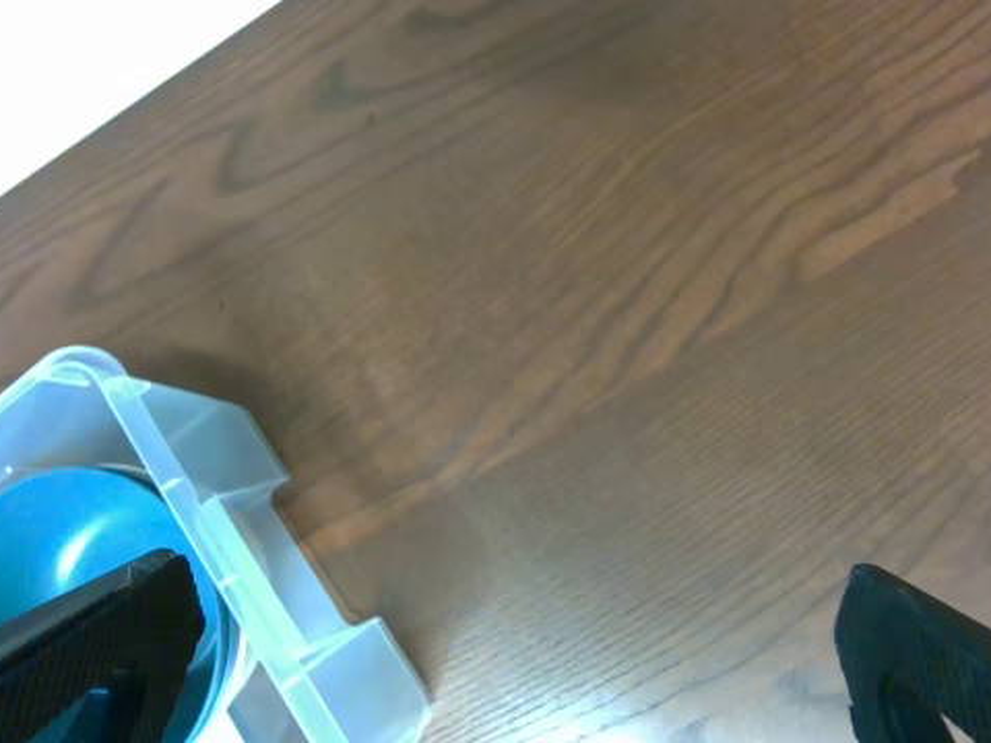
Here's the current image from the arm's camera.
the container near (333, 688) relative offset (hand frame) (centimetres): left 8.4, down 20.0 and forward 15.4
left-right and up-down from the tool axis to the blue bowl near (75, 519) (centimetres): left 25.7 and down 17.2
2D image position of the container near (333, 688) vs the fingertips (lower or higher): lower
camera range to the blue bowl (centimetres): 39.1
